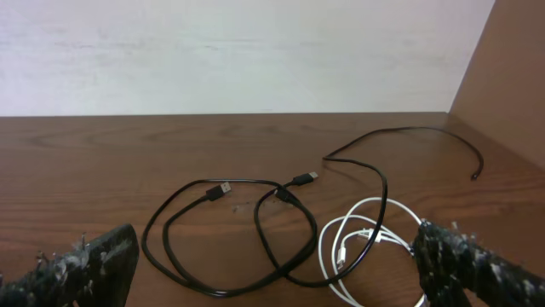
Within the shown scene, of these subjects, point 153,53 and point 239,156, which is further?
point 153,53

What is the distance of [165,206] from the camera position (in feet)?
1.169

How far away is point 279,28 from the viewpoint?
538 mm

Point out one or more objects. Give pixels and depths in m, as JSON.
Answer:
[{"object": "white coil", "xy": [321, 243], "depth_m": 0.314}, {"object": "brown side panel", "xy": [511, 77], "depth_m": 0.538}]

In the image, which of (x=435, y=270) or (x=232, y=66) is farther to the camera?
(x=232, y=66)

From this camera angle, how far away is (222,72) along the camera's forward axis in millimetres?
565

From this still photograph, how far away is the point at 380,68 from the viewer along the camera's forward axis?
0.610m

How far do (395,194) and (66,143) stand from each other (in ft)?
1.793

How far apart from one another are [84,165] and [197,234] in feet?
0.792

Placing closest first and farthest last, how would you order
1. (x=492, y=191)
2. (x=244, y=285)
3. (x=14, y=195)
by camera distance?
(x=244, y=285) < (x=14, y=195) < (x=492, y=191)

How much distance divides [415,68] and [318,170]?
1.234 feet

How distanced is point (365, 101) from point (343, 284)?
47.6 cm

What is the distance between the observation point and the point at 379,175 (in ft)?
1.443

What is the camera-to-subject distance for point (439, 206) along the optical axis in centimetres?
38.1

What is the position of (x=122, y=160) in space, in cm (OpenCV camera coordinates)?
(-23.7, 1.3, 44.2)

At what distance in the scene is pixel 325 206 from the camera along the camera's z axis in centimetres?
37.1

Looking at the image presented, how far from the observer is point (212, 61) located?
0.552 metres

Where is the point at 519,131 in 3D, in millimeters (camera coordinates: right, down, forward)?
(479, -40, 526)
